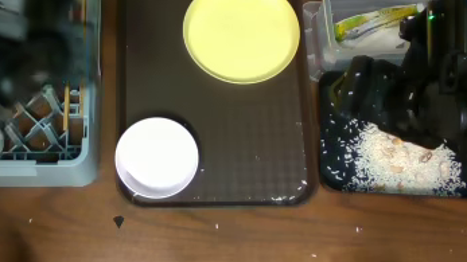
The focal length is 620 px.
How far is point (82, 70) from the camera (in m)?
0.619
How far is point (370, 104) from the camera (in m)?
0.635
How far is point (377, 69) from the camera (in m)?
0.635
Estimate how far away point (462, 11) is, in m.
0.521
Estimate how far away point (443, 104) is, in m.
0.501
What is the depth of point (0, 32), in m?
0.500
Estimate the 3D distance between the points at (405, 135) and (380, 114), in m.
0.036
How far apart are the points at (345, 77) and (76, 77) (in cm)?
30.3
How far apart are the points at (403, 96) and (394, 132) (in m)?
0.049
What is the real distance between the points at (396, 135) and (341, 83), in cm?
9.0
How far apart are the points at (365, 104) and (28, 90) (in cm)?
34.7
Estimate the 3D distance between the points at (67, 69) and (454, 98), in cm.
34.9
